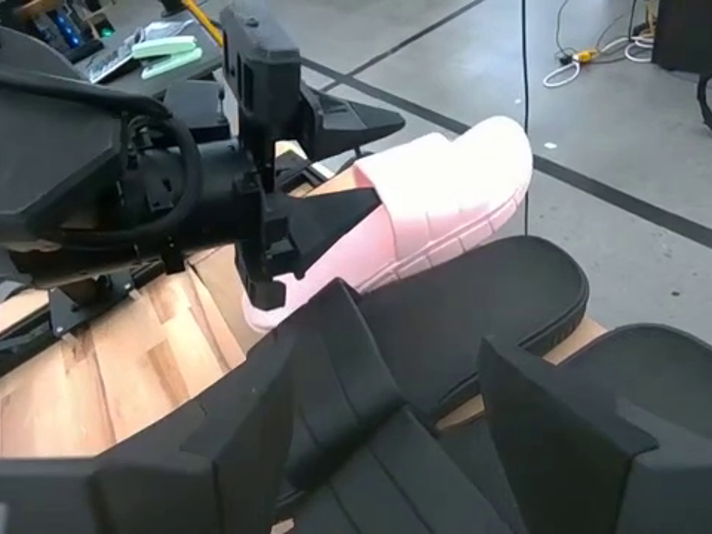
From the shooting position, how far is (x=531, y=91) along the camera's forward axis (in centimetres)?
228.2

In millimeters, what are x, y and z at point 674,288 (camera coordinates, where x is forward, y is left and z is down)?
(1386, -919, 63)

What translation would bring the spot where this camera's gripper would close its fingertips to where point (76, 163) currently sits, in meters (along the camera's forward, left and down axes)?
(0.053, 0.105, -0.055)

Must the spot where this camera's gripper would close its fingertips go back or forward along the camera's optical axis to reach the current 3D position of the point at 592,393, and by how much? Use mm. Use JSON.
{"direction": "back", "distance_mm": 33}

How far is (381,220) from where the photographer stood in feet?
1.08

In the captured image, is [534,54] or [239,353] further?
[534,54]

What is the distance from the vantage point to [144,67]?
94.4 centimetres

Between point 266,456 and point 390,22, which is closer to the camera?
point 266,456

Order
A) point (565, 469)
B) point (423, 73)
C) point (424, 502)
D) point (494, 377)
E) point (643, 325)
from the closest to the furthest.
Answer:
1. point (565, 469)
2. point (494, 377)
3. point (424, 502)
4. point (643, 325)
5. point (423, 73)

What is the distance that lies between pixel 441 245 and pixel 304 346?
0.12 metres

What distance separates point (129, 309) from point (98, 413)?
0.17 metres

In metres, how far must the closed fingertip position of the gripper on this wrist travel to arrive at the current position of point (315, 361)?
0.17

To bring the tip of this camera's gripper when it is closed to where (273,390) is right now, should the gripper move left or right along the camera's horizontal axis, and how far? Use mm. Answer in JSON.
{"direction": "left", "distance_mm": 23}

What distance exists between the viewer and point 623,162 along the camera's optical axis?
179.2 centimetres

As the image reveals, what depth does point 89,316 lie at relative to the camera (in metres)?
0.68

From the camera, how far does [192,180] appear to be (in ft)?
0.73

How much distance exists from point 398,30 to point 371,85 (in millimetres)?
666

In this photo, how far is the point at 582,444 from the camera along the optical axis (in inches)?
2.71

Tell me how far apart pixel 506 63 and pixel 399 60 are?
683mm

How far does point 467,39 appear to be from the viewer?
280.0 centimetres

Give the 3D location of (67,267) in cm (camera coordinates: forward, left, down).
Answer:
(22.2, 13.6, 0.0)

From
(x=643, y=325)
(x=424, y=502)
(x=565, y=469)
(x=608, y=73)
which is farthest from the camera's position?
(x=608, y=73)

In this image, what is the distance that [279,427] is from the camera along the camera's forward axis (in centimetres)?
8.7

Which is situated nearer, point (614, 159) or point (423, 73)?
point (614, 159)

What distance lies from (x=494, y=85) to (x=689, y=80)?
0.81m

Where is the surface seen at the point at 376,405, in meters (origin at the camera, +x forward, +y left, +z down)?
(0.238, -0.010, 0.069)

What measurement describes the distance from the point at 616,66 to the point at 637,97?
282 millimetres
